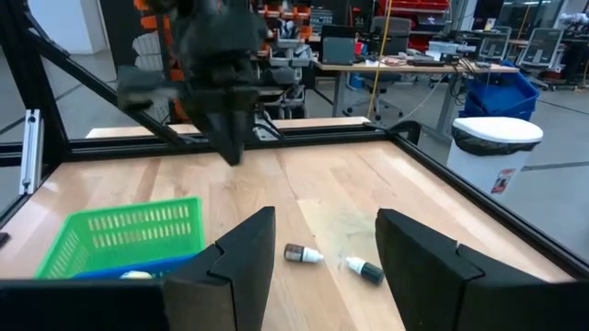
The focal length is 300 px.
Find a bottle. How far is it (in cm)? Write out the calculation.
Position in the image: (297, 253)
Endpoints: (284, 250), (322, 258)
Size in pixels = sqrt((322 - 284)^2 + (258 - 250)^2) = 39 px
Physical size ≈ 4.9 cm
Depth = focal length * physical size / size in pixels = 300 * 4.9 / 39 = 37.7 cm
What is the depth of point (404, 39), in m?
3.264
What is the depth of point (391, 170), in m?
0.605
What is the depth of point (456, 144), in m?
1.643
